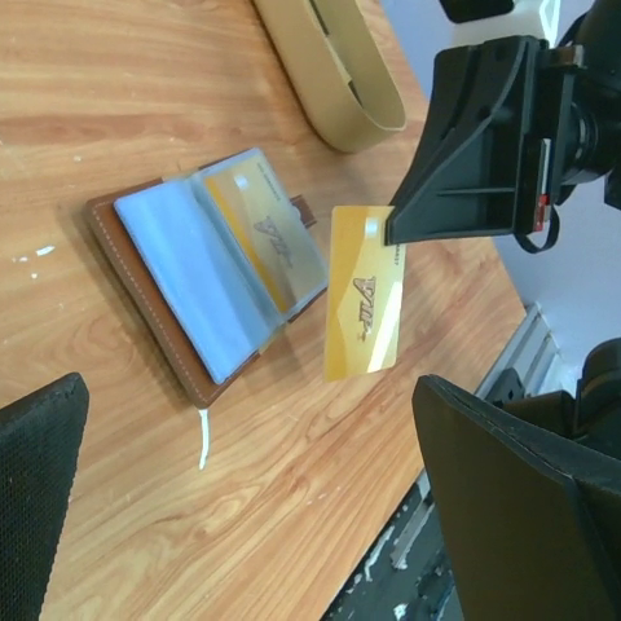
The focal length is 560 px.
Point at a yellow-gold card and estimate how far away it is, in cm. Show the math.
Pixel: (364, 261)
Edge pixels: (360, 372), (370, 206)
Apparent span = √((370 − 360)² + (372 − 206)²) = 166 px
Physical span ≈ 8.3 cm
Depth = focal length × physical span / apparent span = 560 × 8.3 / 166 = 28.0 cm
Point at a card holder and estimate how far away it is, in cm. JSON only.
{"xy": [205, 388], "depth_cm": 25.2}
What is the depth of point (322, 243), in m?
0.39
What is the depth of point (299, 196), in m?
0.37
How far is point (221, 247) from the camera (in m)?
0.29
